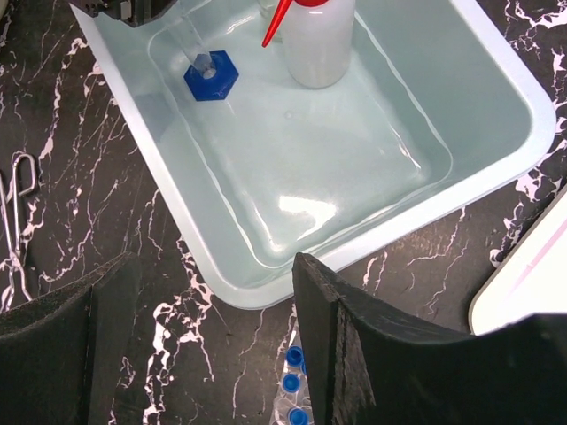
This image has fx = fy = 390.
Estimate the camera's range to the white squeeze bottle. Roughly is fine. 272 mm
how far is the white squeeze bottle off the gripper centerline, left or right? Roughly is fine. Right: 70 mm
